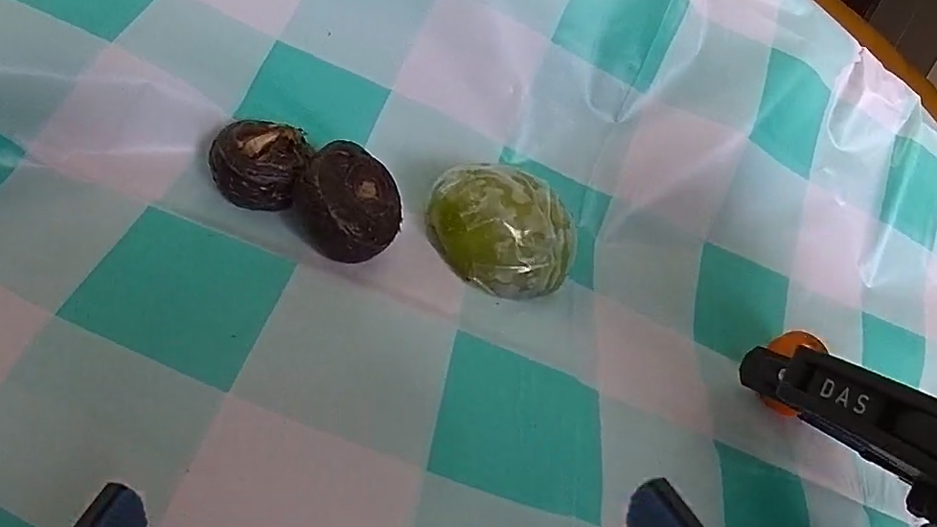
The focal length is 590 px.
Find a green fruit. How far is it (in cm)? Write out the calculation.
Pixel: (499, 227)
Endpoints: (428, 206), (573, 254)
Size in pixels = sqrt((573 - 428)^2 + (254 - 206)^2) = 153 px
Real size ≈ 5.9 cm
Depth = focal length * real size / size in pixels = 590 * 5.9 / 153 = 22.8 cm
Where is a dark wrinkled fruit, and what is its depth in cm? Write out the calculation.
Pixel: (345, 193)
Endpoints: (307, 163), (388, 245)
Size in pixels = sqrt((388 - 307)^2 + (245 - 163)^2) = 115 px
Real size ≈ 3.9 cm
Depth = focal length * real size / size in pixels = 590 * 3.9 / 115 = 20.0 cm
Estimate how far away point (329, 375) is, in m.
0.170
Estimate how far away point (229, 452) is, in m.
0.143
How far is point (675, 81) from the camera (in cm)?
25.0
